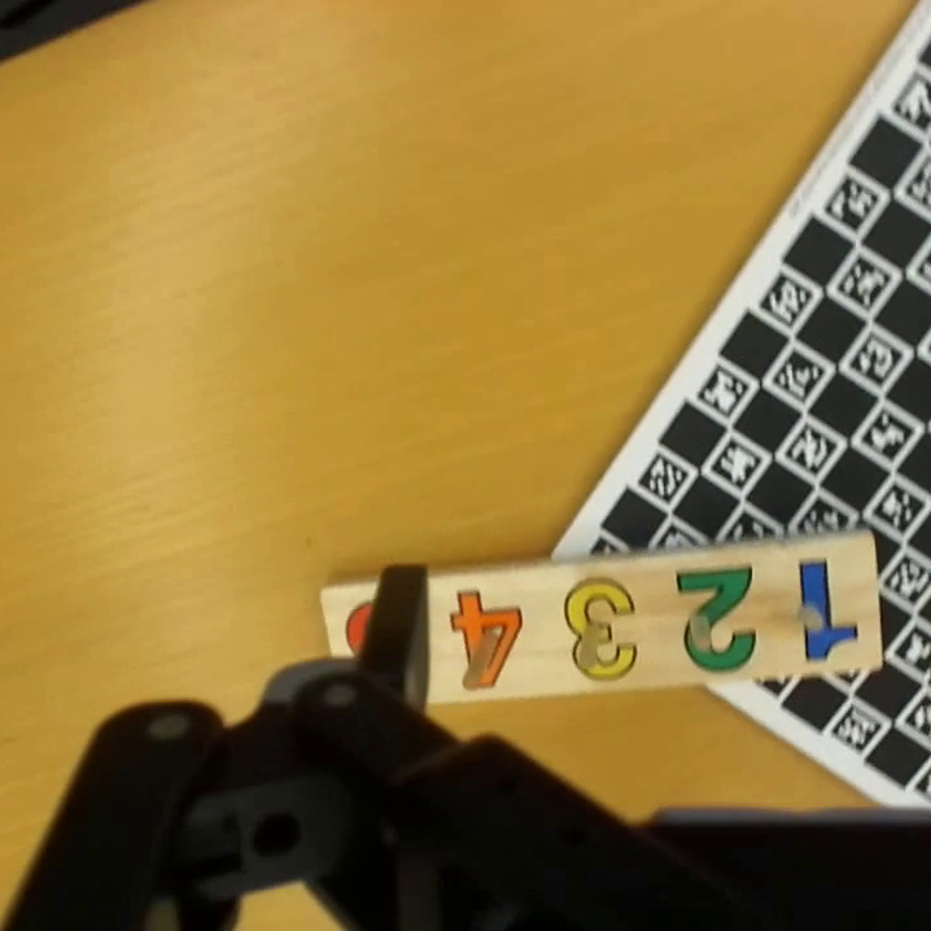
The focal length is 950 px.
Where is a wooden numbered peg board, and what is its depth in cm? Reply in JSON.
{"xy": [747, 611], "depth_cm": 36.2}
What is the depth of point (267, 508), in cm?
39.1
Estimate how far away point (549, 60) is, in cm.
34.6
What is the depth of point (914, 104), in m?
0.336
